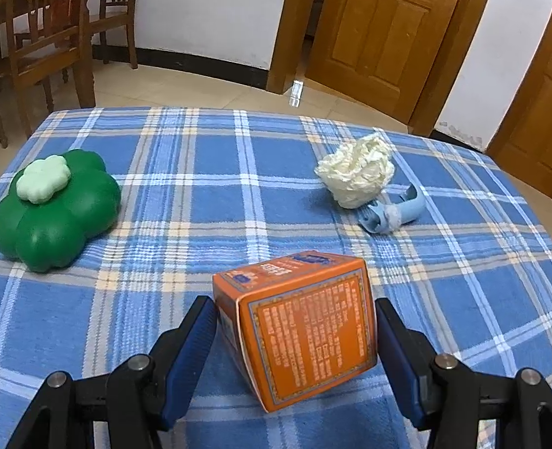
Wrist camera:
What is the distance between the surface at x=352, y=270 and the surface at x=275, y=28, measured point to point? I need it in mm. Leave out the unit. 1689
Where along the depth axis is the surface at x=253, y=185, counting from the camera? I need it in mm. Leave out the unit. 215
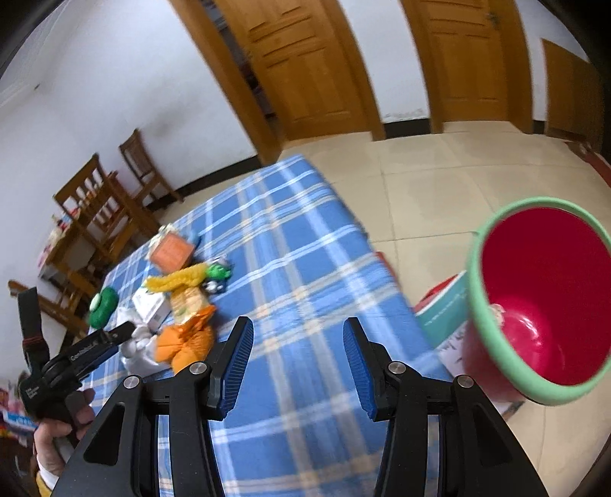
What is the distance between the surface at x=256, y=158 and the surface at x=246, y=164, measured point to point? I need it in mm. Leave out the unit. 111
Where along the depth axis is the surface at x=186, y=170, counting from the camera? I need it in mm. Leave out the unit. 1929
